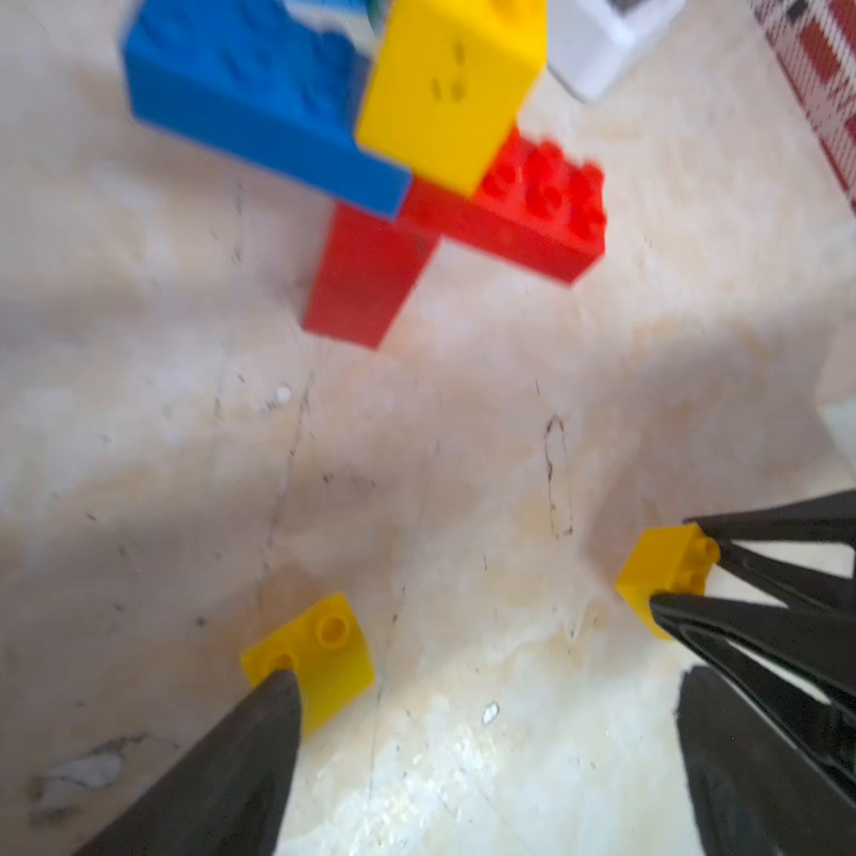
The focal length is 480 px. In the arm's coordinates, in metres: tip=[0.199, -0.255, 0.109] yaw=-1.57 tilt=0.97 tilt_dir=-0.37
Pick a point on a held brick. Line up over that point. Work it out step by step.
Held brick: pixel (663, 571)
Spot straight below the gripper: (378, 676)
Offset right in the picture ~ 0.102 m
Offset up in the picture ~ 0.034 m
Picture right, in the arm's axes = (cos(yaw), sin(yaw)) = (cos(-1.57), sin(-1.57)) = (0.001, -1.000)
Picture up, in the arm's axes = (-sin(yaw), cos(yaw)) = (1.000, 0.001)
Move = offset right * picture right + offset up * picture up = 0.102 * (0.001, -1.000) + 0.034 * (1.000, 0.001) = (0.034, -0.102) m
New position = tip + move = (0.199, -0.255) + (0.034, -0.102) = (0.233, -0.357) m
Distance to move = sqrt(0.034**2 + (-0.102)**2) = 0.108 m
Lined up already (within 0.02 m)? 0.108 >= 0.02, so no
